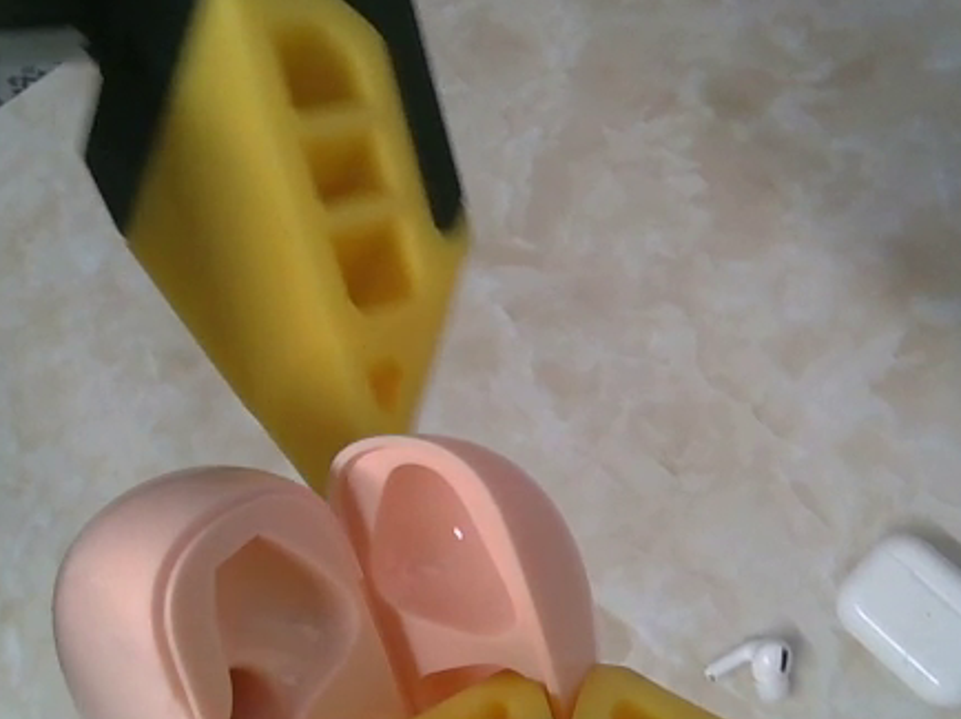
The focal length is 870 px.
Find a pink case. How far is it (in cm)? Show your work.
Position in the image: (253, 624)
Edges: (73, 697), (564, 527)
Span in pixels = √((564 − 73)² + (697 − 527)²) = 520 px
Physical span ≈ 4.7 cm
Distance = focal length × physical span ÷ span in pixels = 870 × 4.7 ÷ 520 = 7.9 cm
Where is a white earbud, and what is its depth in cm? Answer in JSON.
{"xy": [765, 655], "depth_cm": 32.1}
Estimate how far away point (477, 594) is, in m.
0.086
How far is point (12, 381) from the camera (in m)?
0.473
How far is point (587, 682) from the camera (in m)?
0.086
